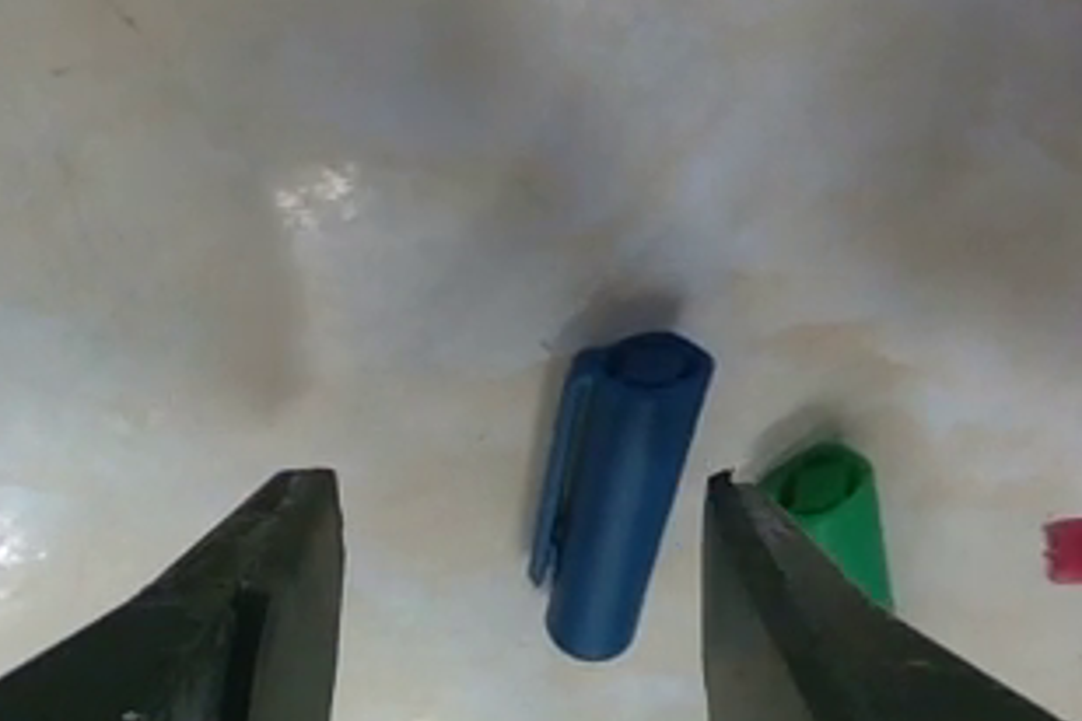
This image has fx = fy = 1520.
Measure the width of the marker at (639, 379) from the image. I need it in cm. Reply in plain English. The width of the marker at (639, 379) is 1.4 centimetres.
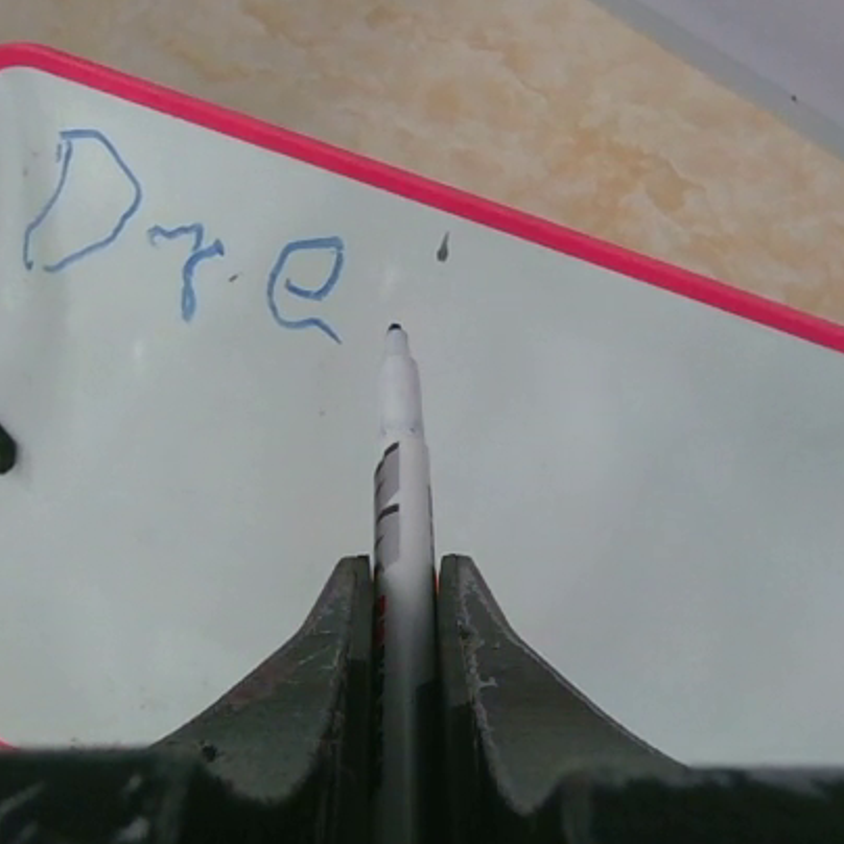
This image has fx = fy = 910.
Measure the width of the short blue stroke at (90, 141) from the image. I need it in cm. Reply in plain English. The width of the short blue stroke at (90, 141) is 2.4 centimetres.
